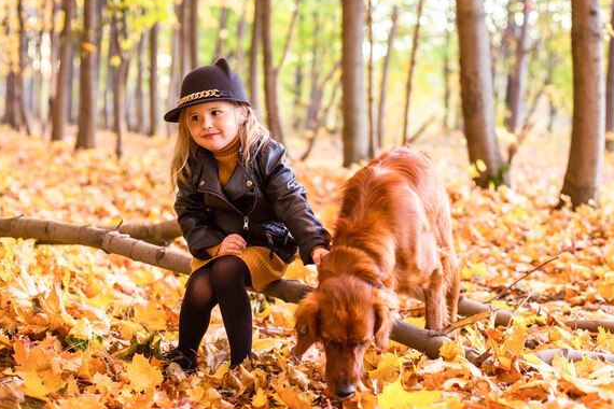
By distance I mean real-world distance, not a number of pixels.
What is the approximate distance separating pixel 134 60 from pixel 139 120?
11.8 m

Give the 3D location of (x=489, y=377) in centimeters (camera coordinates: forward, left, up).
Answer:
(304, -88, -83)

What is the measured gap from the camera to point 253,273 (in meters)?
3.51

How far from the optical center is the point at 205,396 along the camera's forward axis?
3.07 metres

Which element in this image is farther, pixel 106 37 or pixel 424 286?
pixel 106 37

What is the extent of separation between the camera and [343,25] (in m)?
11.7

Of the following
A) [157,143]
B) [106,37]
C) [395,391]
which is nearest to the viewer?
[395,391]

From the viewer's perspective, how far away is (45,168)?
11.0 meters

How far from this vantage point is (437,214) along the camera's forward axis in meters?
3.99

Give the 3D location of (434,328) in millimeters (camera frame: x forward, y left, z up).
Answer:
(3842, -779, -759)

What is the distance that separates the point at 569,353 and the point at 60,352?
8.66 feet

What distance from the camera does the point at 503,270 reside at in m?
5.76

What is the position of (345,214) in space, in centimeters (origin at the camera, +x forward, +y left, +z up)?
(345, -21, -6)

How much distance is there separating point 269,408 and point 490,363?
3.63 ft

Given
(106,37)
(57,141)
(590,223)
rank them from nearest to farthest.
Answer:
(590,223), (57,141), (106,37)

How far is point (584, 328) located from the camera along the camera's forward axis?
152 inches

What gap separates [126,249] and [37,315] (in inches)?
31.3

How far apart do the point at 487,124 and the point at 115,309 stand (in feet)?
20.2

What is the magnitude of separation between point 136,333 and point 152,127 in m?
17.4

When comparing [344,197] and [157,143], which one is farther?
[157,143]

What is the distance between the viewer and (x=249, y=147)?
3594mm

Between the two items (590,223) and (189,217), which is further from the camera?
(590,223)

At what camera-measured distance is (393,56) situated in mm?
30455
